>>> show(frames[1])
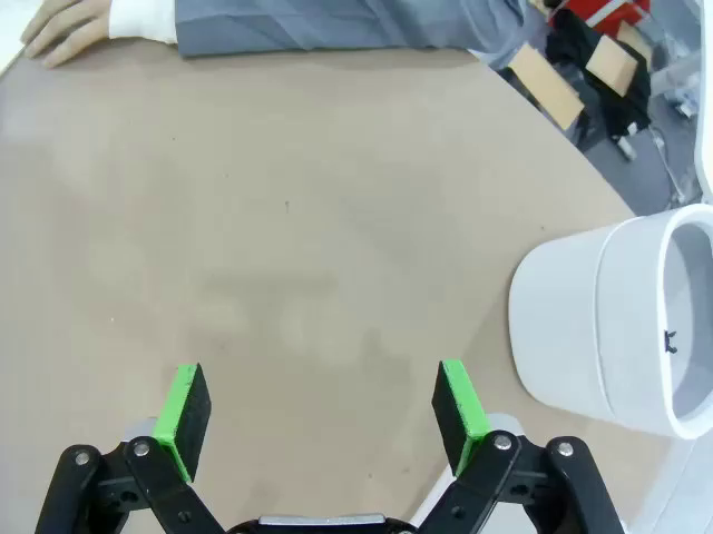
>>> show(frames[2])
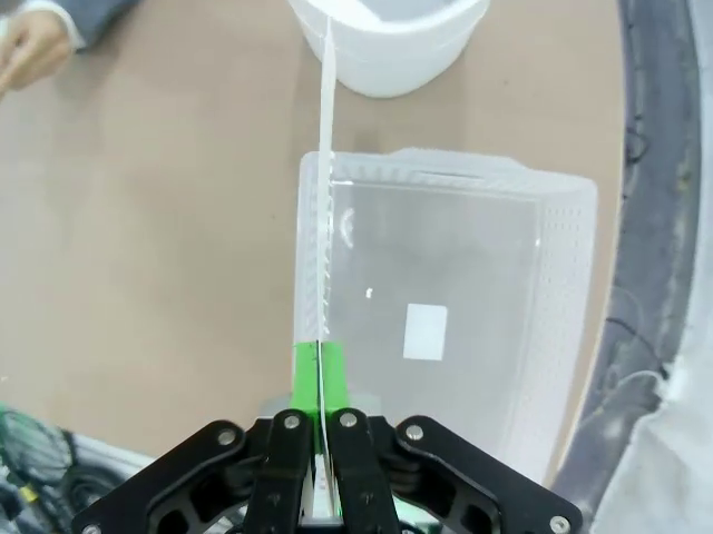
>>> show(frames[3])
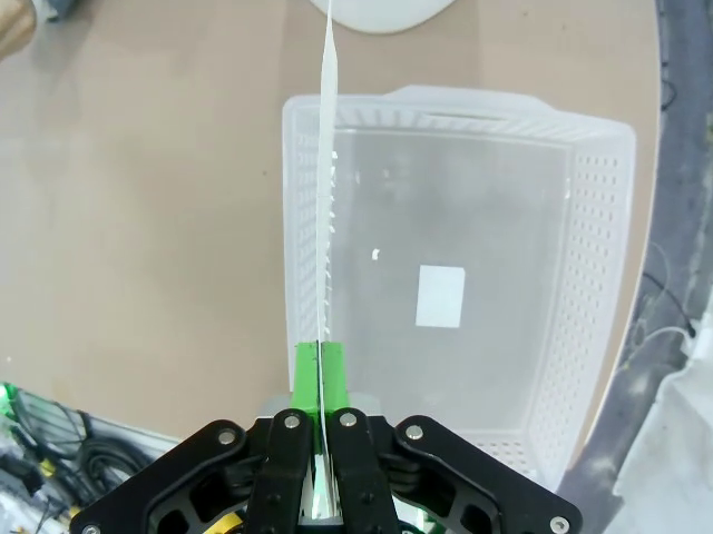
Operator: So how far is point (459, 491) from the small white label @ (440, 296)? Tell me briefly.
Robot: approx 231 mm
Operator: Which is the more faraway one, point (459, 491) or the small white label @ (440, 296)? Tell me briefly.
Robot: The small white label @ (440, 296), by depth.
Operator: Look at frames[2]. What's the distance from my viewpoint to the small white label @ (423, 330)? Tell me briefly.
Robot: Depth: 348 mm.
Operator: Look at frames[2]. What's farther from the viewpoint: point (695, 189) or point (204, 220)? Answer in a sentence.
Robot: Point (695, 189) lies farther out.
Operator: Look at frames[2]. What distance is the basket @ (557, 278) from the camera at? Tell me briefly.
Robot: 301 mm, roughly.
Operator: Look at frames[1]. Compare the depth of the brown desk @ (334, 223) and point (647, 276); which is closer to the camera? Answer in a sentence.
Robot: Point (647, 276) sits closer.
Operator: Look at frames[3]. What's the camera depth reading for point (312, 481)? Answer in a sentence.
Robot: I'd estimate 91 mm.
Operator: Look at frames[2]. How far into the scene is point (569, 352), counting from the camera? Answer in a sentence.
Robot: It's 273 mm away.
